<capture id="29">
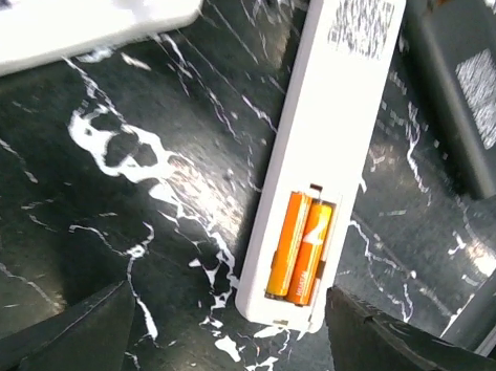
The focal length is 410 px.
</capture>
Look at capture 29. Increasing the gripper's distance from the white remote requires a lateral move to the left.
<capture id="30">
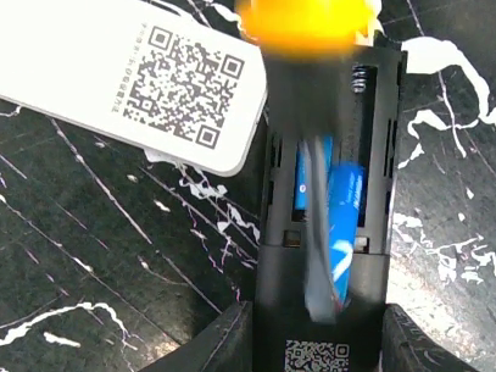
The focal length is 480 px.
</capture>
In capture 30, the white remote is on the left.
